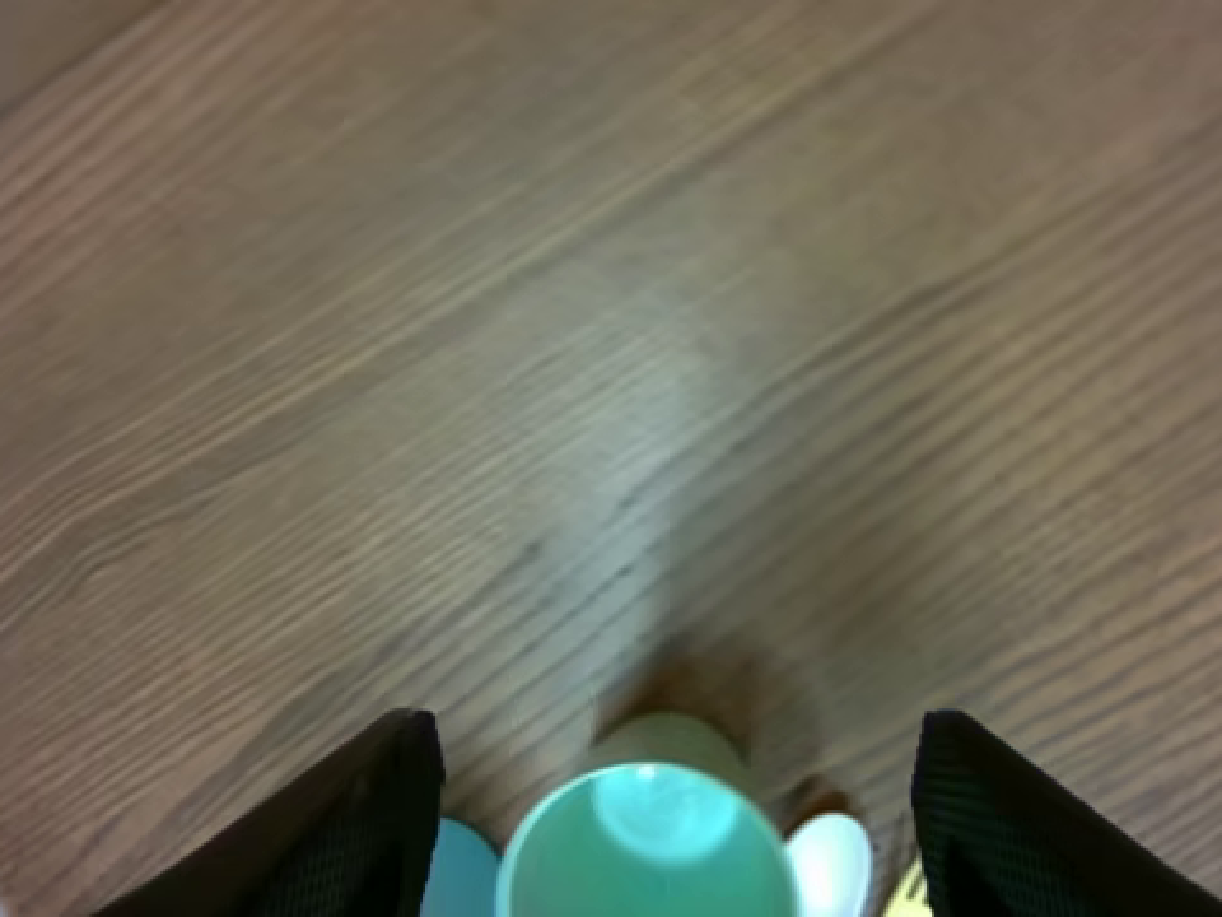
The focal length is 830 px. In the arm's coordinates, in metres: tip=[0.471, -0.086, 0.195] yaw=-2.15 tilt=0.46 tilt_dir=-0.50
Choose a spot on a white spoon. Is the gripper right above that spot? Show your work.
White spoon: pixel (826, 864)
Spot straight below the gripper: (687, 567)
Gap right in the image ≈ 0.048 m
Gap up in the image ≈ -0.100 m
Image right, in the arm's axes = (cos(yaw), sin(yaw)) = (cos(-2.15), sin(-2.15)) = (-0.547, -0.837)
Image up, in the arm's axes = (-sin(yaw), cos(yaw)) = (0.837, -0.547)
Move = gap right × image right + gap up × image up = 0.048 × (-0.547, -0.837) + (-0.100) × (0.837, -0.547) = (-0.110, 0.015) m
Target = tip + move = (0.471, -0.086) + (-0.110, 0.015) = (0.361, -0.071) m
Distance to move = √((-0.110)² + 0.015²) = 0.111 m
Lined up (within 0.02 m)? 0.111 ≥ 0.02, so no
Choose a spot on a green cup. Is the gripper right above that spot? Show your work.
Green cup: pixel (647, 862)
Spot straight below the gripper: (687, 567)
Gap right in the image ≈ -0.013 m
Gap up in the image ≈ -0.104 m
Image right, in the arm's axes = (cos(yaw), sin(yaw)) = (cos(-2.15), sin(-2.15)) = (-0.547, -0.837)
Image up, in the arm's axes = (-sin(yaw), cos(yaw)) = (0.837, -0.547)
Move = gap right × image right + gap up × image up = -0.013 × (-0.547, -0.837) + (-0.104) × (0.837, -0.547) = (-0.080, 0.068) m
Target = tip + move = (0.471, -0.086) + (-0.080, 0.068) = (0.391, -0.018) m
Distance to move = √((-0.080)² + 0.068²) = 0.105 m
Lined up (within 0.02 m)? 0.105 ≥ 0.02, so no
